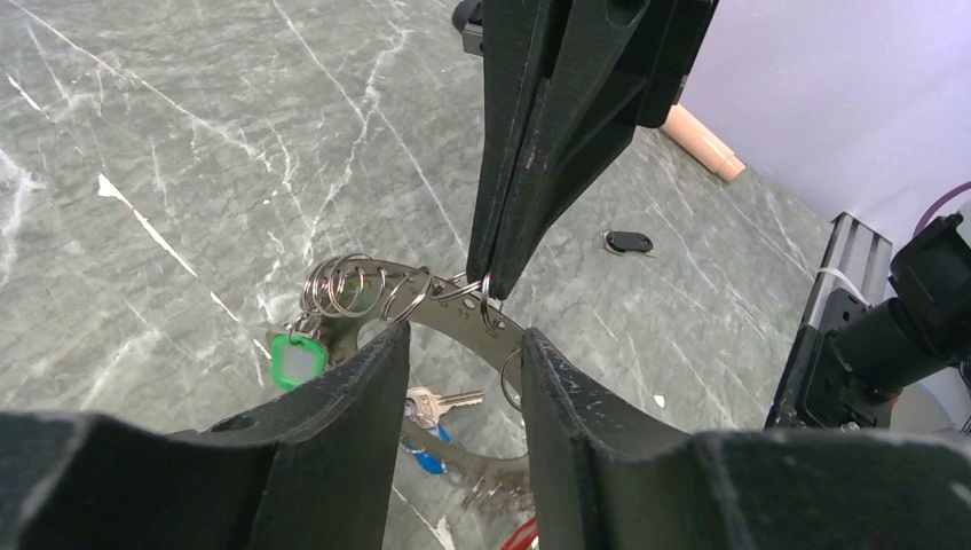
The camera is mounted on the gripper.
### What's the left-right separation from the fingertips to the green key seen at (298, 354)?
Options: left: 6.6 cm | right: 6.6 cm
left: 6.6 cm

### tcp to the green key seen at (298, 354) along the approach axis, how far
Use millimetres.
16 mm

